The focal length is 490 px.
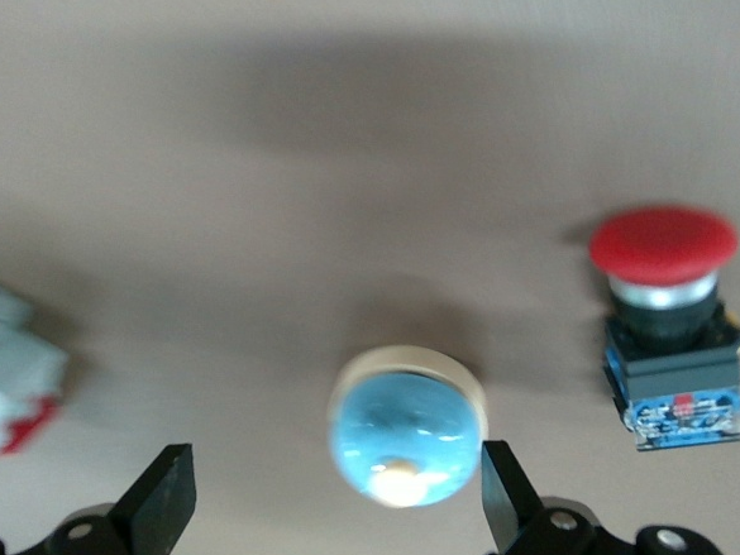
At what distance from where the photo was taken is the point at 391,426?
0.561 ft

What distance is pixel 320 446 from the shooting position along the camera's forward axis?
0.226 m

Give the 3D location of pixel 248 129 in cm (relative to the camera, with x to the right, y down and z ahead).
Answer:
(-4.1, -5.0, 16.4)

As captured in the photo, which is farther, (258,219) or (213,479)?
(213,479)

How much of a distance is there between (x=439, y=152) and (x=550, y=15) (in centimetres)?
4.9

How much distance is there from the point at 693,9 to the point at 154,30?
15.6cm

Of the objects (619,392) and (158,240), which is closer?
(619,392)

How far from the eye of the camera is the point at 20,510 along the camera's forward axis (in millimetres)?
295

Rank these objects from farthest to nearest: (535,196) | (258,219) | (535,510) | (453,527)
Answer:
1. (453,527)
2. (258,219)
3. (535,196)
4. (535,510)

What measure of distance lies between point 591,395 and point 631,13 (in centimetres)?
13.1

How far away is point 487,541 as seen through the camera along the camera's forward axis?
235mm

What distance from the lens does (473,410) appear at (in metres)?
0.185

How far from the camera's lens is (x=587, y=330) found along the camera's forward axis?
17.6cm

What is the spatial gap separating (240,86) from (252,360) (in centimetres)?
11.1

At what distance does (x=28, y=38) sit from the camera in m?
0.162

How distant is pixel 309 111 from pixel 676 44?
10.7 centimetres

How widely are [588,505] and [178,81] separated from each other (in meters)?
0.235

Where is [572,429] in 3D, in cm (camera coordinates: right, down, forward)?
(8.1, 6.1, 19.7)

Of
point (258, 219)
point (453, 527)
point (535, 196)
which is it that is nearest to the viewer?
point (535, 196)

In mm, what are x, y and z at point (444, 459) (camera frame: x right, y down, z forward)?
(26, 64, 172)

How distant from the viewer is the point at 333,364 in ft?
0.666

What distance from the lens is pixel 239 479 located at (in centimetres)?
24.6

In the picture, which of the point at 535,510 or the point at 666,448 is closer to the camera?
the point at 535,510
